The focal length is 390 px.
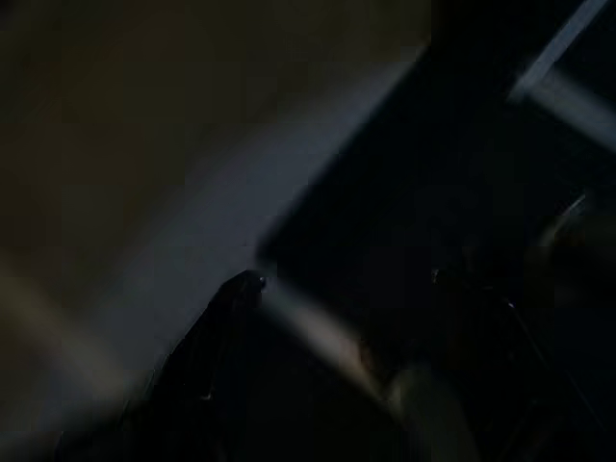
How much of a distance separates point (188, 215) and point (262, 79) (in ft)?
1.055

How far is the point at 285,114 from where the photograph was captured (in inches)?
31.69

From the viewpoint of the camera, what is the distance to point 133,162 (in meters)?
0.803

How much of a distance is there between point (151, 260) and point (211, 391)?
30.38 inches

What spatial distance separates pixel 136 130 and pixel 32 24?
12.90 inches

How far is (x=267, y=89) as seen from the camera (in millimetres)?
813

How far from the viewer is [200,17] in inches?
32.57

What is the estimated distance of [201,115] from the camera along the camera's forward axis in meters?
0.810

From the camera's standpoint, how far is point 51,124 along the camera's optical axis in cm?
80.7

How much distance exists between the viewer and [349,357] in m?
0.725

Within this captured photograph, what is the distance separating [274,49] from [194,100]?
7.87 inches

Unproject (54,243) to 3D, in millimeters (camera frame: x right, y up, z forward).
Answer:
(-535, -39, 792)

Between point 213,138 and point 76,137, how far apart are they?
28.8 centimetres

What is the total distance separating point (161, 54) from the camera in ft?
2.689

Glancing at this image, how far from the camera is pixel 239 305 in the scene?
94 millimetres

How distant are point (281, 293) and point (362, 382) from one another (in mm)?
224

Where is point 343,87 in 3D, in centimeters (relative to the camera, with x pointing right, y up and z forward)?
(6.0, 28.6, 80.7)

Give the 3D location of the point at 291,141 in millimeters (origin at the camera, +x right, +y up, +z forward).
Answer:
(-46, 170, 795)
